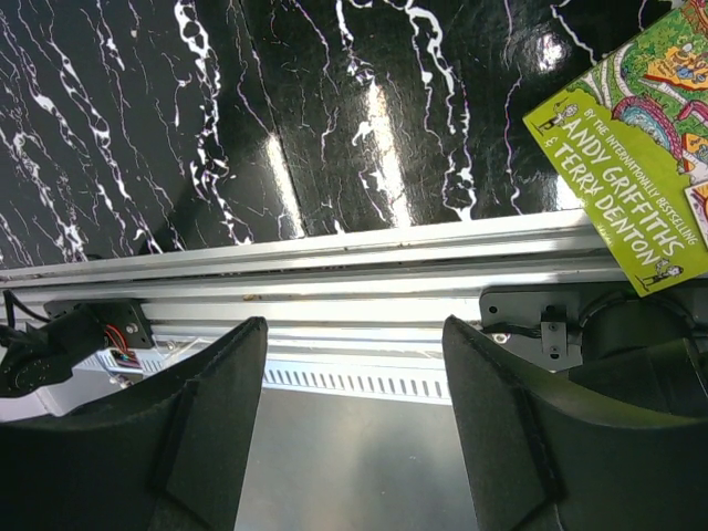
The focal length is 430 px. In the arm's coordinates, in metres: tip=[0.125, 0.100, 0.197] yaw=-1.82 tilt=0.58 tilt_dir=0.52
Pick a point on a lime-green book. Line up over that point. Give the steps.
Lime-green book: at (623, 133)
Spot straight below the gripper: (469, 186)
Offset right in the picture ≈ 0.084 m
Offset up in the picture ≈ 0.045 m
Picture right, in the arm's axes = (cos(yaw), sin(yaw)) = (cos(-1.82), sin(-1.82)) = (-0.247, -0.969)
Picture up, in the arm's axes = (-sin(yaw), cos(yaw)) = (0.969, -0.247)
Move = offset right * picture right + offset up * picture up = 0.084 * (-0.247, -0.969) + 0.045 * (0.969, -0.247) = (0.023, -0.093) m
New position = tip + move = (0.125, 0.100) + (0.023, -0.093) = (0.148, 0.007) m
Distance to move = sqrt(0.023^2 + (-0.093)^2) = 0.096 m
Lined up before the move (within 0.02 m)? 0.096 >= 0.02, so no
